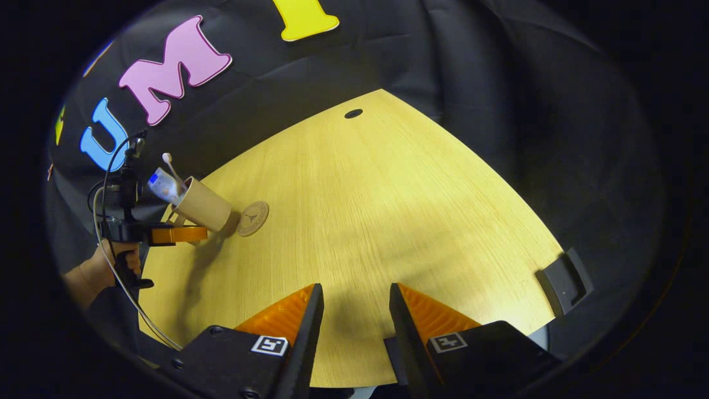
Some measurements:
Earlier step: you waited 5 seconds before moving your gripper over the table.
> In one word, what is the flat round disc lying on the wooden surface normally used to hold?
Drinks
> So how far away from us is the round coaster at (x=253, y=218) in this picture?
371mm.
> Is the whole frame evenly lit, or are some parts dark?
The middle is well lit, but the edges and corners of the frame are dark.
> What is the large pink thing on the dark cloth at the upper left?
A letter M
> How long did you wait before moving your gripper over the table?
I waited 5 seconds before moving my gripper over the table.
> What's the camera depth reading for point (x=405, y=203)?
262mm.
